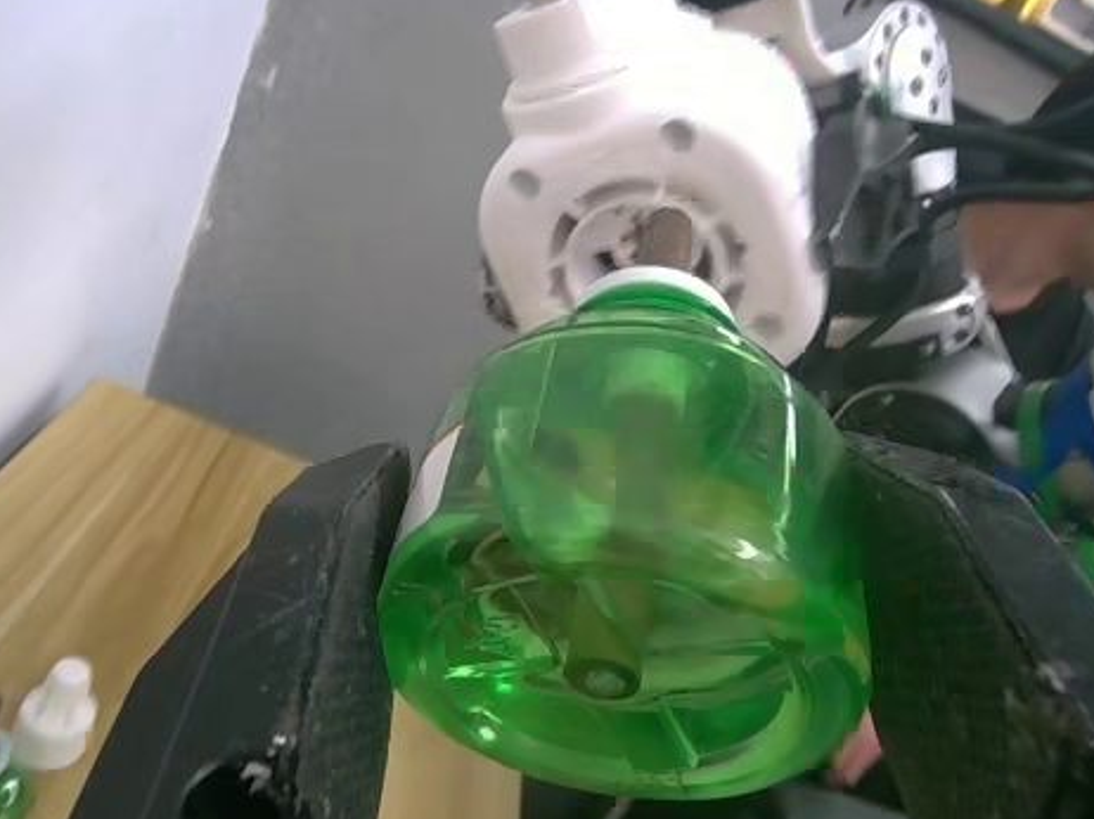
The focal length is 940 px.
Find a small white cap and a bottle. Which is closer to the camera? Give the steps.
Small white cap: pixel (55, 704), depth ~ 32.9 cm
Bottle: pixel (626, 533), depth ~ 7.3 cm
Depths: 7.3 < 32.9
Closer to the camera: bottle
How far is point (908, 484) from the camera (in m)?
0.078
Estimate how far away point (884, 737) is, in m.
0.081
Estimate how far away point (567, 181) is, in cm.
15.2
